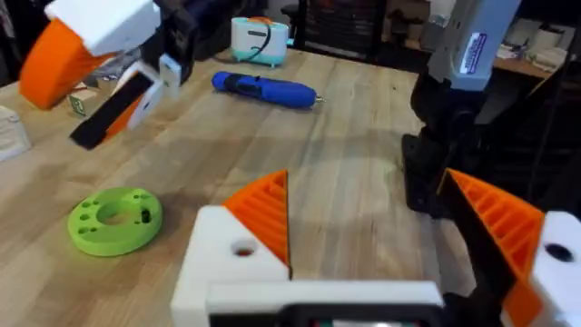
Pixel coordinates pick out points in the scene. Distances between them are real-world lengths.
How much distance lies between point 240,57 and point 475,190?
0.736 metres

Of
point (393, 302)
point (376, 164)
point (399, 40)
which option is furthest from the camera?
point (399, 40)

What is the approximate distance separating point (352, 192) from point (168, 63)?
28.3 centimetres

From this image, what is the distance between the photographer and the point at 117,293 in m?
0.296

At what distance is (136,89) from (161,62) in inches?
1.27

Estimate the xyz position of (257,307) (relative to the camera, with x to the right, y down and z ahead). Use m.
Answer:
(-0.008, 0.036, 0.085)

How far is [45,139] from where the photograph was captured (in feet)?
1.542

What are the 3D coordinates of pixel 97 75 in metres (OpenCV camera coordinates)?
(-0.343, -0.164, 0.595)

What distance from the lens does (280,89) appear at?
620 millimetres

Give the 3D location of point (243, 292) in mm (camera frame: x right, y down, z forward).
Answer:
(-12, 34, 88)

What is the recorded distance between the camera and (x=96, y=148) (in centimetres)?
46.6

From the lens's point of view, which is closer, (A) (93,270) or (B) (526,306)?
(B) (526,306)

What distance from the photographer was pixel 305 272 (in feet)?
1.109

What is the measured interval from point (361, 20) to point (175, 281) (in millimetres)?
1522

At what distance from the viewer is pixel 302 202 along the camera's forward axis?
0.426 meters

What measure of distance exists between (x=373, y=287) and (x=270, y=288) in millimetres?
27

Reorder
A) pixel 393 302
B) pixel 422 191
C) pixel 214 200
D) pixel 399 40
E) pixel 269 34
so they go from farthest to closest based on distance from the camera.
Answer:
1. pixel 399 40
2. pixel 269 34
3. pixel 422 191
4. pixel 214 200
5. pixel 393 302

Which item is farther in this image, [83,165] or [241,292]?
[83,165]

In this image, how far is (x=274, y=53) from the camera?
2.569ft

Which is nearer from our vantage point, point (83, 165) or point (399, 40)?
point (83, 165)

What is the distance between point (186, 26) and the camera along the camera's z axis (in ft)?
0.834

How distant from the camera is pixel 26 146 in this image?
1.443ft

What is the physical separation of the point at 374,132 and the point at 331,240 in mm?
287
